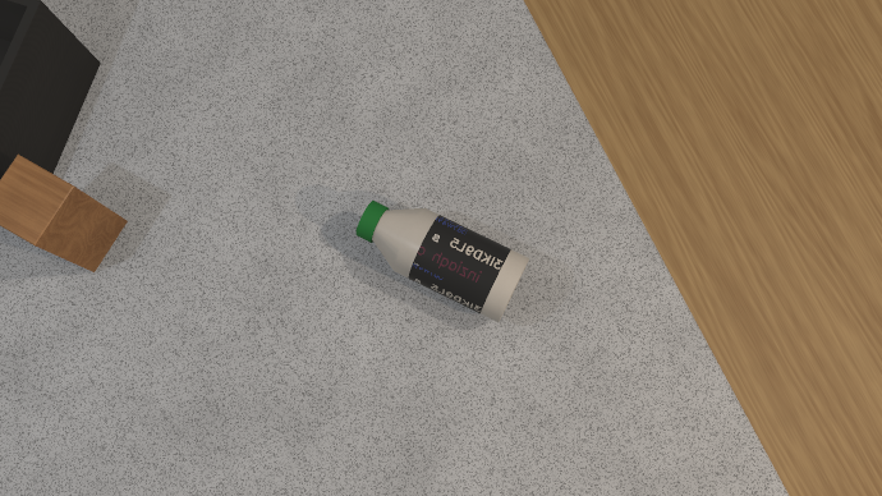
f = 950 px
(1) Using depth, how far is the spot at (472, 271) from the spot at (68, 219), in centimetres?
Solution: About 28.6 cm.
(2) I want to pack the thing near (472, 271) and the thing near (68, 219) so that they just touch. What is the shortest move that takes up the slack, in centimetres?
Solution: About 18.5 cm.
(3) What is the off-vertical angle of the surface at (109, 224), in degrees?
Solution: About 0°.
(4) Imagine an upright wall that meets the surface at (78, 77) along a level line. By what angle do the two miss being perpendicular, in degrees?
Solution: About 90°.
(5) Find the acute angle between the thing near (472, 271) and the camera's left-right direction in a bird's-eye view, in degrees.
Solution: About 27°.
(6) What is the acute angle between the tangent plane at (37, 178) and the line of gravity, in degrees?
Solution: About 90°.
